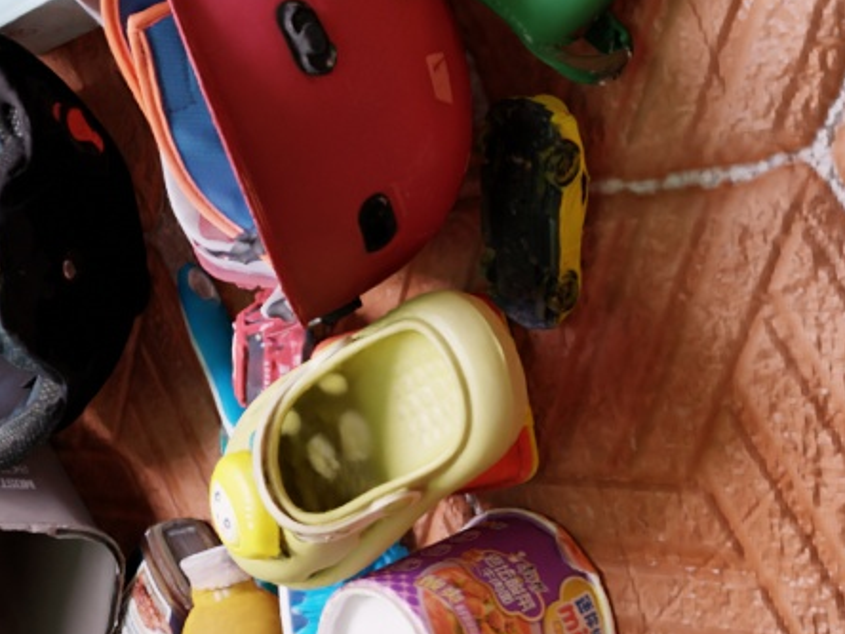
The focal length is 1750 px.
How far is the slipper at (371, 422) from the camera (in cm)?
72.3
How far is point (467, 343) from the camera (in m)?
0.755
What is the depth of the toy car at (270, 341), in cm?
85.8
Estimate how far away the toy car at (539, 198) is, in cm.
75.2
